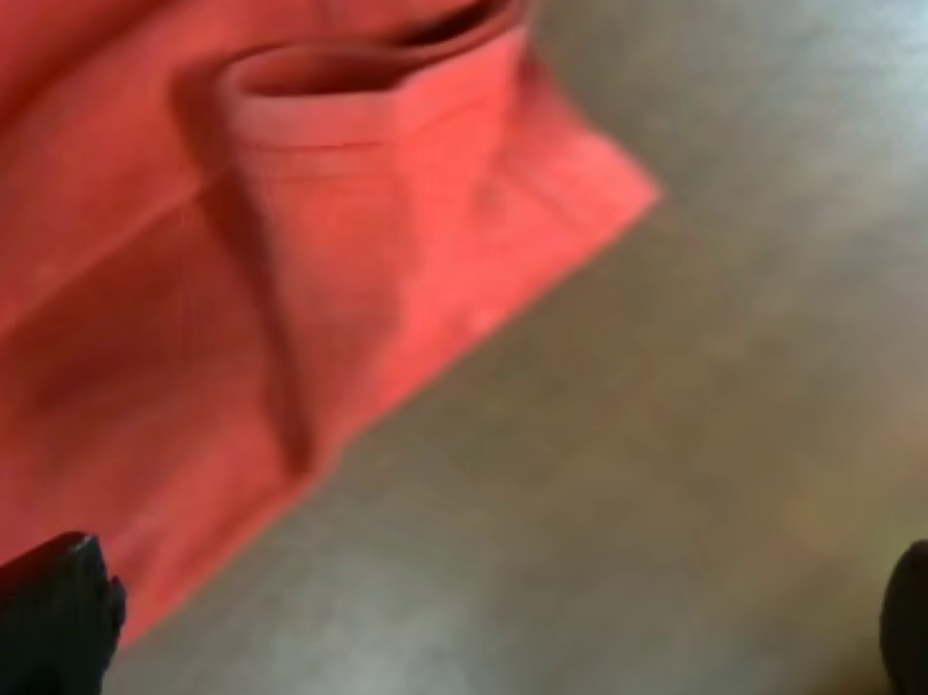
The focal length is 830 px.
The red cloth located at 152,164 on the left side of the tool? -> Yes.
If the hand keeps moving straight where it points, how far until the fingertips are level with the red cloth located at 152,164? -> 2.1 inches.
